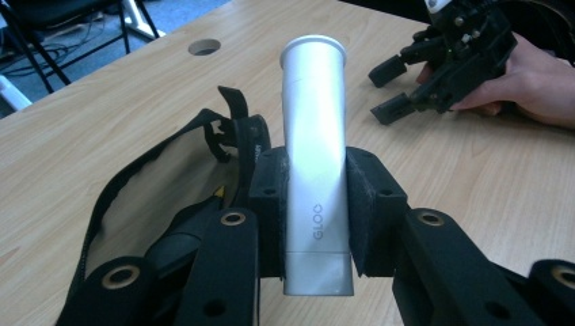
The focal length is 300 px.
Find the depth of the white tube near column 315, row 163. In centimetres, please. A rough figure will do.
10 cm
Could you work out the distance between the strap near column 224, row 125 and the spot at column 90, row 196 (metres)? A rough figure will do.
0.15 m
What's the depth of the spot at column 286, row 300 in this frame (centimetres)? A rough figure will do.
21 cm
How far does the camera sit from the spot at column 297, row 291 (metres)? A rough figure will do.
0.09 m
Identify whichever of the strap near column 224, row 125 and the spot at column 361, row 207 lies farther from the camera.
the strap near column 224, row 125
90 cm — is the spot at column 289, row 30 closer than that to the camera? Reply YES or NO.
YES
